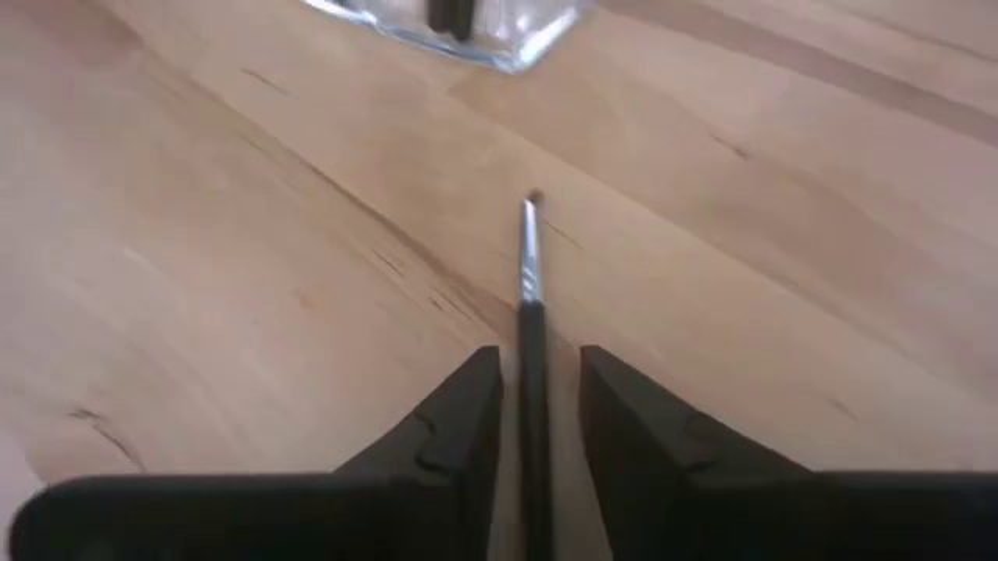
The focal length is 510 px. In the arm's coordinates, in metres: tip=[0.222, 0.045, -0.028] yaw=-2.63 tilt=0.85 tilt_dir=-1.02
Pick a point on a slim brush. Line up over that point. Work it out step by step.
Slim brush: at (529, 281)
Going straight down, the gripper lands at: (543, 369)
Offset right in the image ≈ -0.003 m
Offset up in the image ≈ 0.019 m
Image right, in the arm's axes = (cos(yaw), sin(yaw)) = (cos(-2.63), sin(-2.63)) = (-0.872, -0.490)
Image up, in the arm's axes = (-sin(yaw), cos(yaw)) = (0.490, -0.872)
Move = offset right × image right + offset up × image up = -0.003 × (-0.872, -0.490) + 0.019 × (0.490, -0.872) = (0.012, -0.015) m
New position = tip + move = (0.222, 0.045) + (0.012, -0.015) = (0.234, 0.030) m
Length of the move = √(0.012² + (-0.015)²) = 0.019 m
Lined up already (within 0.02 m)? 0.019 < 0.02, so yes
